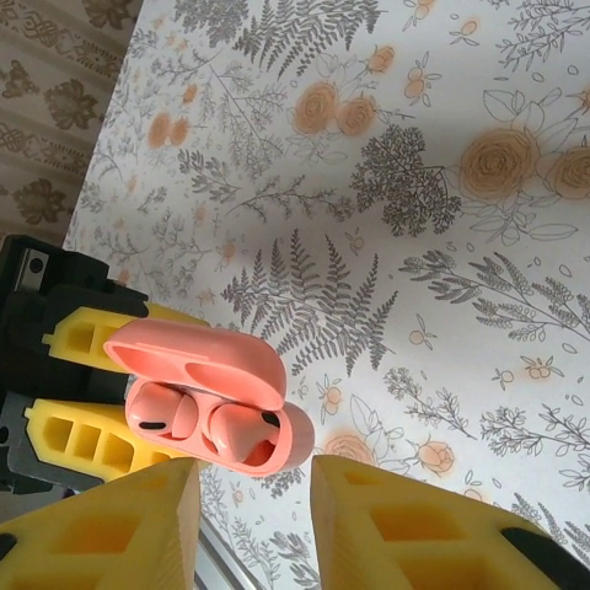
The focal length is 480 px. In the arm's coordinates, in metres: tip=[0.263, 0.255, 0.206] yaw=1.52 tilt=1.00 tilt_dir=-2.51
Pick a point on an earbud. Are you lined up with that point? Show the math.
Earbud: at (162, 411)
Where the gripper would land if lowered vertically: (539, 443)
Offset right in the picture ≈ -0.051 m
Offset up in the picture ≈ 0.014 m
Picture right, in the arm's axes = (cos(yaw), sin(yaw)) = (cos(1.52), sin(1.52)) = (0.051, 0.999)
Picture up, in the arm's axes = (-sin(yaw), cos(yaw)) = (-0.999, 0.051)
Move = offset right × picture right + offset up × picture up = -0.051 × (0.051, 0.999) + 0.014 × (-0.999, 0.051) = (-0.017, -0.050) m
Target = tip + move = (0.263, 0.255) + (-0.017, -0.050) = (0.246, 0.205) m
Distance to move = √((-0.017)² + (-0.050)²) = 0.053 m
Lined up (within 0.02 m)? 0.053 ≥ 0.02, so no
